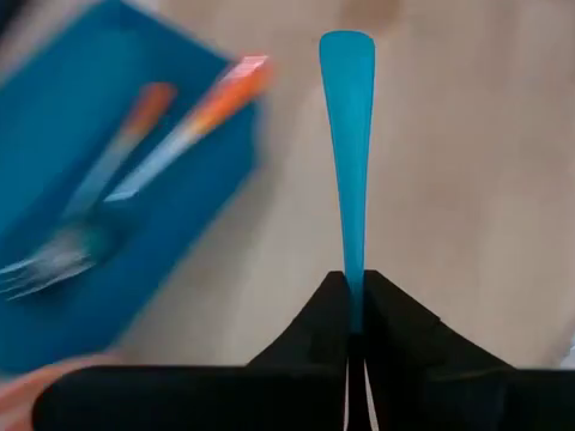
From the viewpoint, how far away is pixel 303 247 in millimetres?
242

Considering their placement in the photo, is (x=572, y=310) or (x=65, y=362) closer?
(x=65, y=362)

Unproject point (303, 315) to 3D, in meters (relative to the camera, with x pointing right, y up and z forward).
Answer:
(0.003, -0.020, 0.077)

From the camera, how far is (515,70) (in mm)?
279

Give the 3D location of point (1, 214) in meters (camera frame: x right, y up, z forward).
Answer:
(-0.180, 0.000, 0.256)

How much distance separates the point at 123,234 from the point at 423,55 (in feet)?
0.814

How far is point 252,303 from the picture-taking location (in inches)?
9.13

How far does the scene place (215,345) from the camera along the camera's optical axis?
0.739 feet

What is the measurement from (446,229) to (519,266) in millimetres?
49

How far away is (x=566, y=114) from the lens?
263mm

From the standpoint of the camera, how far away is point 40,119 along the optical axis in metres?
0.245

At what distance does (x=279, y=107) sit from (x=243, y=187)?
6.7 centimetres

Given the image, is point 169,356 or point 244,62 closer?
point 244,62

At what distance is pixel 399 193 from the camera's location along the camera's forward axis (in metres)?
0.250

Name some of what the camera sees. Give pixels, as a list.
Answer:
- handle [346, 54]
- blue-handled utensil [349, 143]

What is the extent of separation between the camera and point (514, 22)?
294mm

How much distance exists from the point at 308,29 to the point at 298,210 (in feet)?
0.498

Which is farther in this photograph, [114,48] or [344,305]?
[114,48]
